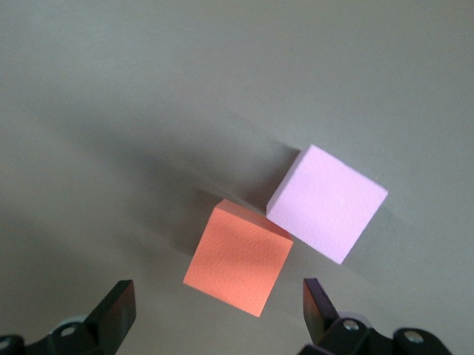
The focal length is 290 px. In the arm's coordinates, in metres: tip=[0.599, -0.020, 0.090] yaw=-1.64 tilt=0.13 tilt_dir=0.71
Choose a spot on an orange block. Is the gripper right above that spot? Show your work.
Orange block: pixel (242, 251)
Where the gripper would land: (227, 262)
Offset right in the picture ≈ 0.010 m
Offset up in the picture ≈ 0.008 m
Picture right, in the arm's axes = (cos(yaw), sin(yaw)) = (cos(-1.64), sin(-1.64)) = (-0.069, -0.998)
Picture up, in the arm's axes = (-sin(yaw), cos(yaw)) = (0.998, -0.069)
Move = offset right × picture right + offset up × picture up = 0.010 × (-0.069, -0.998) + 0.008 × (0.998, -0.069) = (0.007, -0.011) m
Target = tip + move = (0.599, -0.020) + (0.007, -0.011) = (0.606, -0.031) m
Distance to move = √(0.007² + (-0.011)²) = 0.013 m
Lined up (within 0.02 m)? 0.013 < 0.02, so yes
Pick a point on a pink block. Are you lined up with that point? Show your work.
Pink block: pixel (324, 203)
Where the gripper would land: (227, 262)
Offset right in the picture ≈ 0.067 m
Offset up in the picture ≈ 0.041 m
Picture right, in the arm's axes = (cos(yaw), sin(yaw)) = (cos(-1.64), sin(-1.64)) = (-0.069, -0.998)
Picture up, in the arm's axes = (-sin(yaw), cos(yaw)) = (0.998, -0.069)
Move = offset right × picture right + offset up × picture up = 0.067 × (-0.069, -0.998) + 0.041 × (0.998, -0.069) = (0.036, -0.070) m
Target = tip + move = (0.599, -0.020) + (0.036, -0.070) = (0.635, -0.090) m
Distance to move = √(0.036² + (-0.070)²) = 0.079 m
Lined up (within 0.02 m)? 0.079 ≥ 0.02, so no
